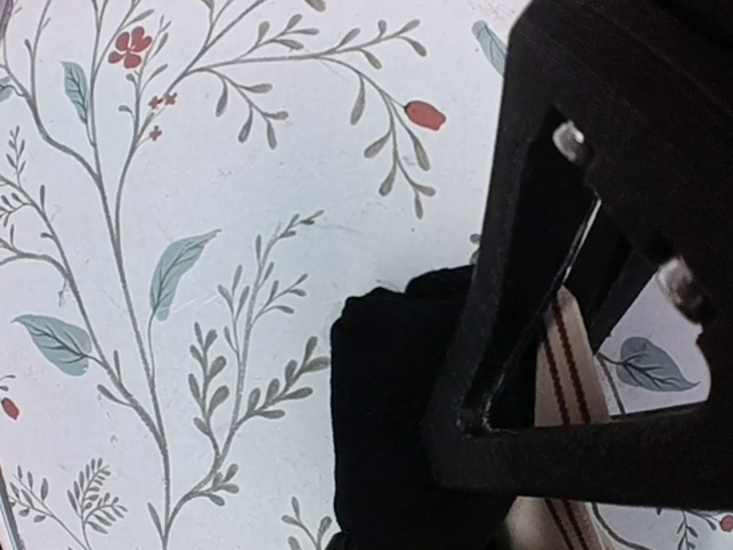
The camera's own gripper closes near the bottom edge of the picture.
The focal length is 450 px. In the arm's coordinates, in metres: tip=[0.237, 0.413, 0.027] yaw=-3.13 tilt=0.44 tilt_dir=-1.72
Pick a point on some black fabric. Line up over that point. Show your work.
Black fabric: pixel (421, 533)
Where the gripper would land: (400, 545)
Offset right in the picture ≈ 0.004 m
Offset up in the picture ≈ 0.006 m
Picture right, in the arm's axes = (cos(yaw), sin(yaw)) = (cos(-3.13), sin(-3.13)) = (-1.000, -0.012)
Picture up, in the arm's axes = (-sin(yaw), cos(yaw)) = (0.012, -1.000)
Move = offset right × picture right + offset up × picture up = 0.004 × (-1.000, -0.012) + 0.006 × (0.012, -1.000) = (-0.004, -0.006) m
Target = tip + move = (0.237, 0.413) + (-0.004, -0.006) = (0.233, 0.407) m
Distance to move = √((-0.004)² + (-0.006)²) = 0.007 m
Already lined up (within 0.02 m)? 0.007 < 0.02, so yes
